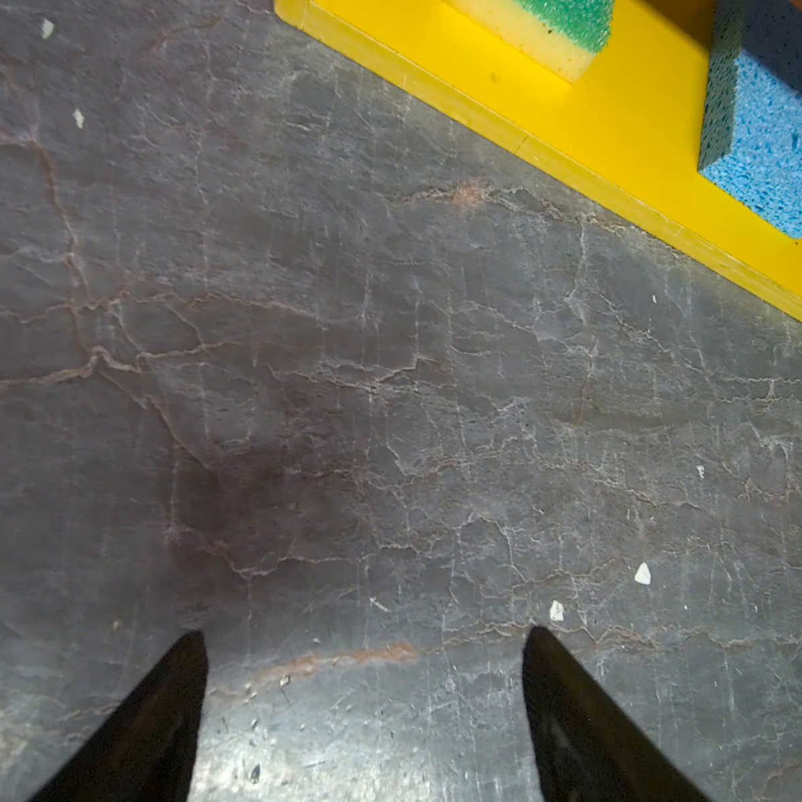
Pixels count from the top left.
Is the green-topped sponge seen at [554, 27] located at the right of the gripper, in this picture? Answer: Yes
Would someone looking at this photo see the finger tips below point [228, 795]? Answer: No.
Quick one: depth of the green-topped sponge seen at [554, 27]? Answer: The range from the camera to the green-topped sponge seen at [554, 27] is 185mm.
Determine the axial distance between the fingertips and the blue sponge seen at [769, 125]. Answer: The fingertips would draw even with the blue sponge seen at [769, 125] after a forward move of 196mm.
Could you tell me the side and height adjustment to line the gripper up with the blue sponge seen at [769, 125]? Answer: Aligning the claw with the blue sponge seen at [769, 125] in the gripper's own frame takes 206mm right and 100mm up.
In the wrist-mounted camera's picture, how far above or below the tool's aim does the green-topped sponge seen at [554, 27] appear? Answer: In the gripper frame, the vertical correction needed to align with the green-topped sponge seen at [554, 27] is 131mm up.
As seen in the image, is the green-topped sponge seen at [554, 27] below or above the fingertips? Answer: In the image, the green-topped sponge seen at [554, 27] is above the fingertips.
